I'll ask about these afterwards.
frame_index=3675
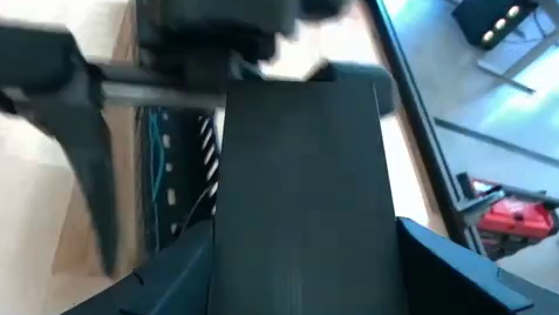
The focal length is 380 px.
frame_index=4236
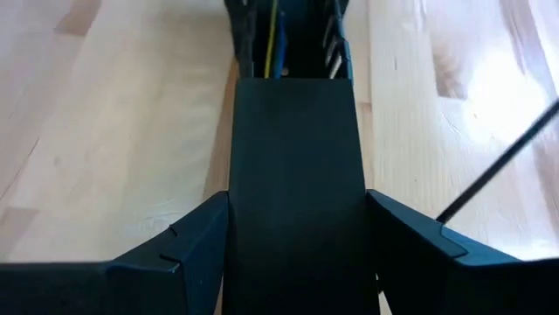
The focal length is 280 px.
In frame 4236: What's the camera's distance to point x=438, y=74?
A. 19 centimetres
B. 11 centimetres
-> A. 19 centimetres
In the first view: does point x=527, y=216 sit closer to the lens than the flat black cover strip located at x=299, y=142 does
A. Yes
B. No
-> B. No
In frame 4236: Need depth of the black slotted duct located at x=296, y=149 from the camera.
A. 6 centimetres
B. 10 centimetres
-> B. 10 centimetres
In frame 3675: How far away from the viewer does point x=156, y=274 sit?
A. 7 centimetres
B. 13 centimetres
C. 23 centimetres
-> A. 7 centimetres
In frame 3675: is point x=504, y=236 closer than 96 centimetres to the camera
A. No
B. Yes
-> A. No
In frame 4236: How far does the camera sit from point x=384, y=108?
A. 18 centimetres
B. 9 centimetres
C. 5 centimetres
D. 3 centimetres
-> A. 18 centimetres
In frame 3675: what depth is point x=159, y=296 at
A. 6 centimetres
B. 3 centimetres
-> A. 6 centimetres
